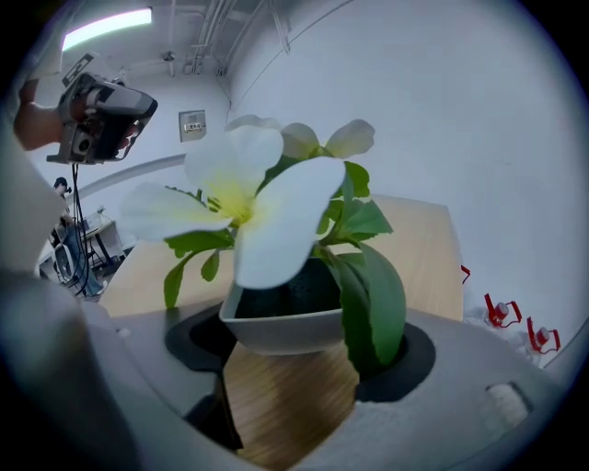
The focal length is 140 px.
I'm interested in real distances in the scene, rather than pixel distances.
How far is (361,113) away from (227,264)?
90.3 cm

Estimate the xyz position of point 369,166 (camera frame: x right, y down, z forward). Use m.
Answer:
(0.399, -0.356, 0.658)

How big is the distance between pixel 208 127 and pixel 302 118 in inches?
77.04

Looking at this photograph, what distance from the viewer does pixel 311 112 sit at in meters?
0.801

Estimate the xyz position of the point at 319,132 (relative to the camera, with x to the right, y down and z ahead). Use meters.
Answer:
(0.167, -0.687, 0.819)

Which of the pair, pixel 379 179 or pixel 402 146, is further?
pixel 379 179

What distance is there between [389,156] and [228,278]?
0.799 meters

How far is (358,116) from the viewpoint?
58.5cm

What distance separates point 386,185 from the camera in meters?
0.620

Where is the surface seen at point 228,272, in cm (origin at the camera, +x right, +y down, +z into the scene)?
(-10.0, 6.0, 19.3)

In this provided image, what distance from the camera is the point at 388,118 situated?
1.561ft

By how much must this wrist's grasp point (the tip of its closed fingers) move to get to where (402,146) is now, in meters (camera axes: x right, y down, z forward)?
(0.503, -0.452, 0.381)

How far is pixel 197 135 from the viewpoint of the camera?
67.66 inches

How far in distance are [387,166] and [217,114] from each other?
2705mm

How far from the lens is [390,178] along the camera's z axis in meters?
0.590

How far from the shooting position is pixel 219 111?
174.4 centimetres

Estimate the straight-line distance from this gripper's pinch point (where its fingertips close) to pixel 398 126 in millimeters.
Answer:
813

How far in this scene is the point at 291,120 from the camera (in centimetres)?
96.8

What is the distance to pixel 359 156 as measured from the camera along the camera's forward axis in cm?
67.4

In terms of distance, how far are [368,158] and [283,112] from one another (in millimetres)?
889

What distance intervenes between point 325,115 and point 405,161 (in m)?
0.579
